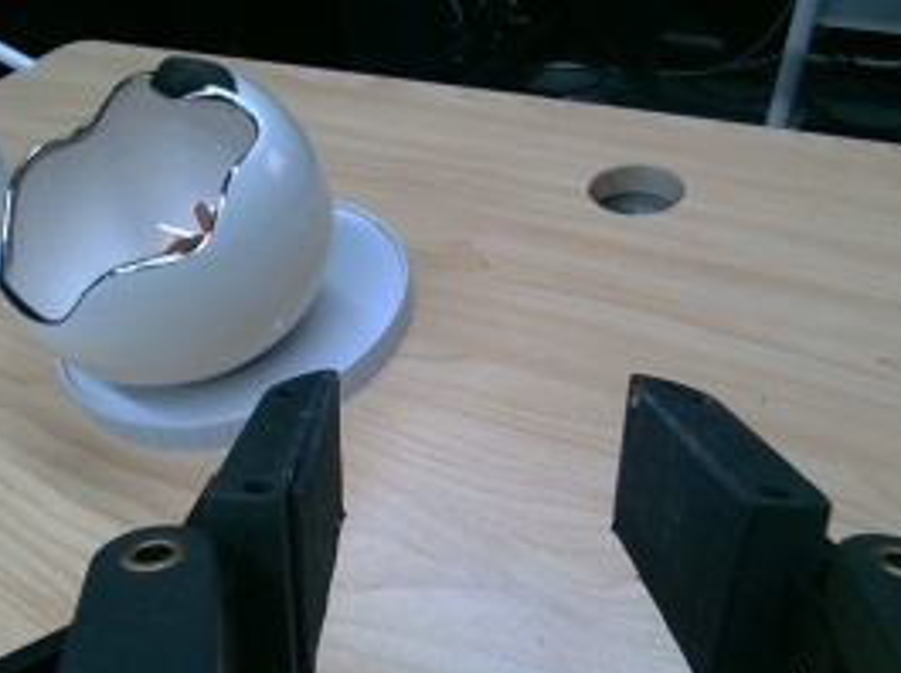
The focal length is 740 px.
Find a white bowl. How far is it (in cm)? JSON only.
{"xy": [154, 314], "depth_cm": 24.9}
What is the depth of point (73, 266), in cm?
32.6
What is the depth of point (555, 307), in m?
0.336
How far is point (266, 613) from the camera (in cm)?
7.8
